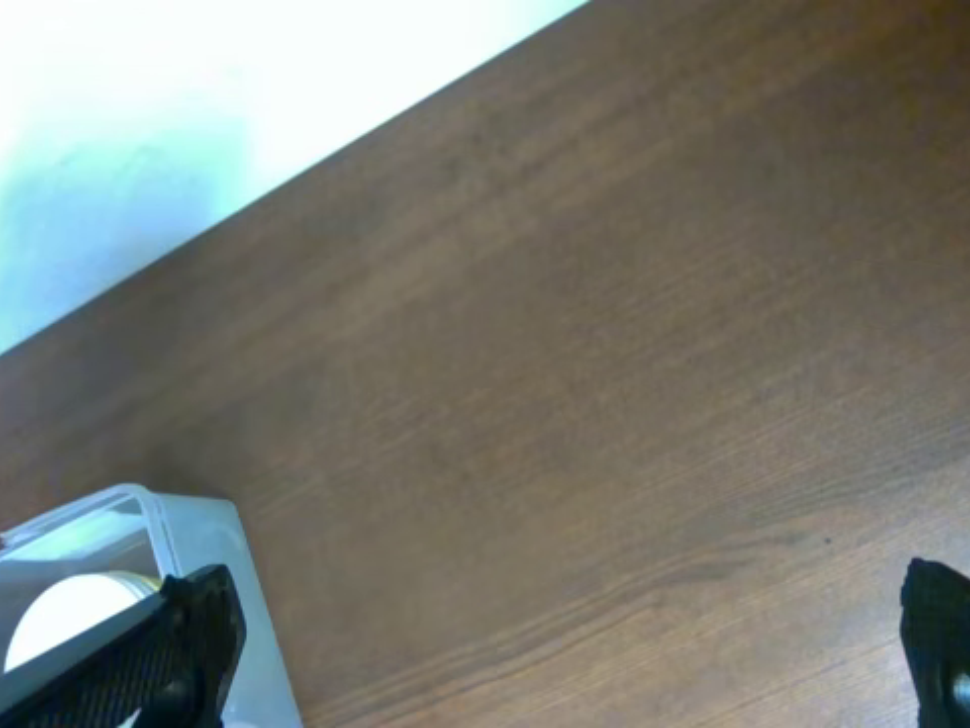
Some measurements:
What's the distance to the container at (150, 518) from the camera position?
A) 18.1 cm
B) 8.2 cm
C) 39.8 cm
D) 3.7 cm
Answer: C
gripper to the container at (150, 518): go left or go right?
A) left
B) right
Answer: A
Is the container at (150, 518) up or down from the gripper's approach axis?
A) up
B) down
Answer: B
